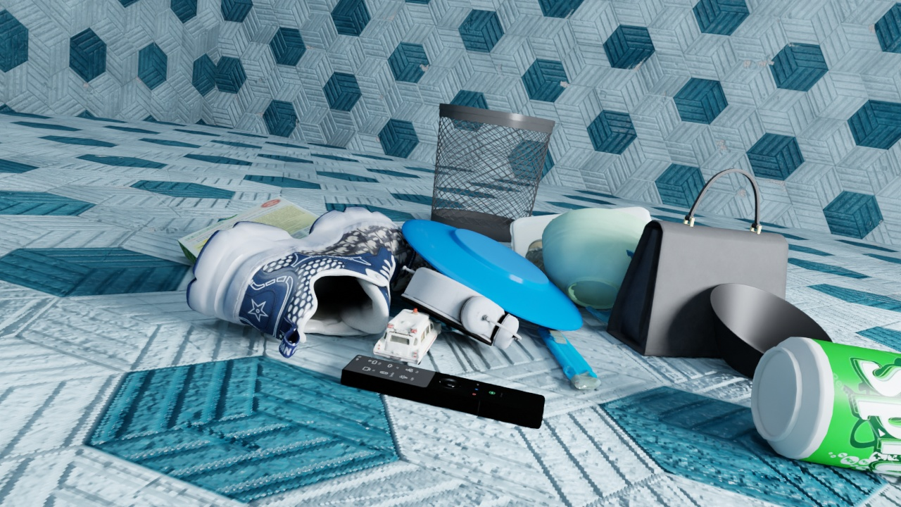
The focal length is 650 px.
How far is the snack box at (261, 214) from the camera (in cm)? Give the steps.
Opposite edges: (179, 243), (313, 213)
Physical span ≈ 15.3 cm
Span in the image = √((313 - 179)² + (243 - 213)²) = 137 px
Distance = focal length × physical span / span in the image = 650 × 15.3 / 137 = 72.6 cm
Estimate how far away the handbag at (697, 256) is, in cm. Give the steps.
Opposite edges: (718, 172), (718, 357)
Physical span ≈ 19.8 cm
Span in the image = 357 - 172 = 185 px
Distance = focal length × physical span / span in the image = 650 × 19.8 / 185 = 69.6 cm
